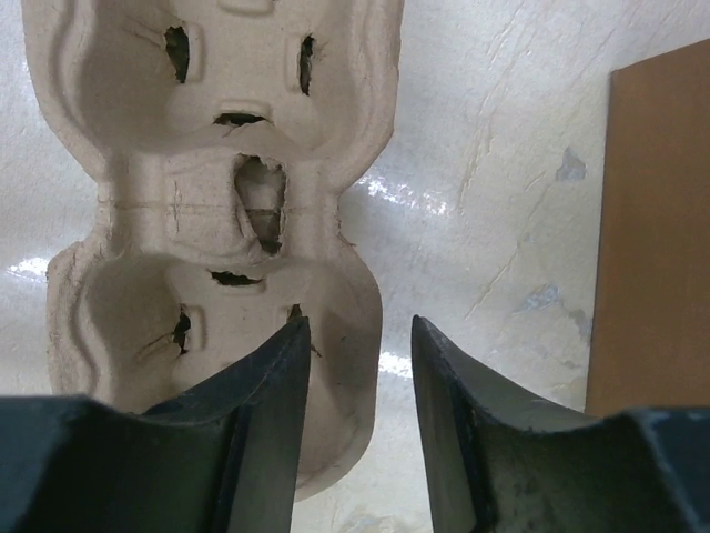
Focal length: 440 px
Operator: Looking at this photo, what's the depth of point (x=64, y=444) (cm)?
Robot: 3.3 cm, roughly.
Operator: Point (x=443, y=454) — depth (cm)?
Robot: It's roughly 9.0 cm from the lens.
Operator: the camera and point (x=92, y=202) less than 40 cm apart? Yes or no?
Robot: Yes
